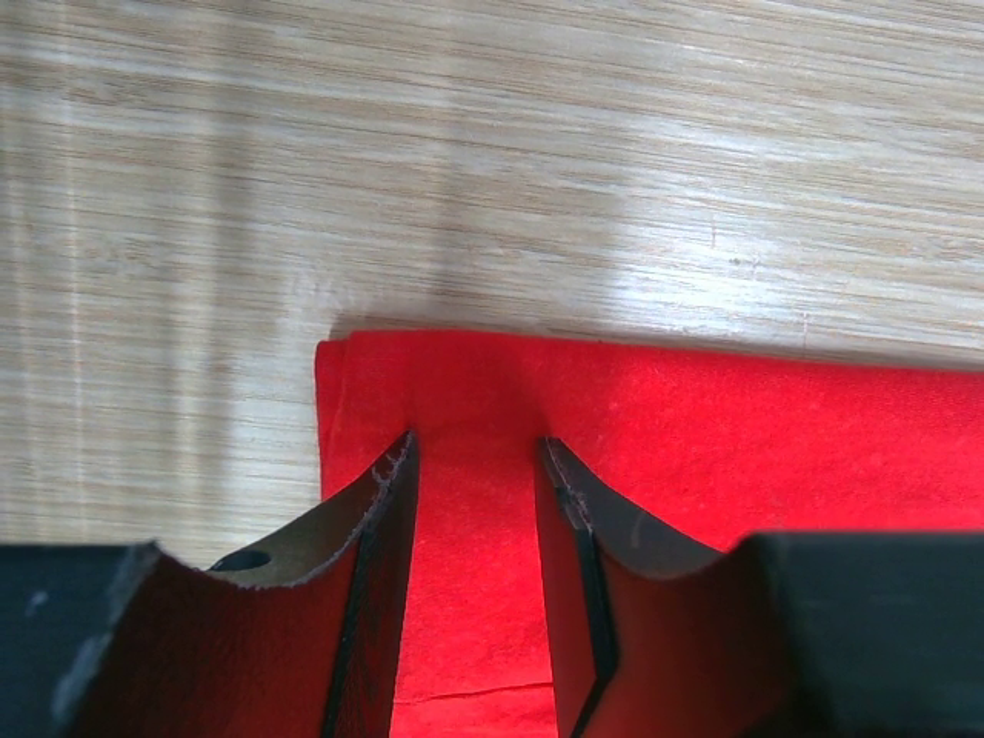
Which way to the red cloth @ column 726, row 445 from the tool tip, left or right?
Right.
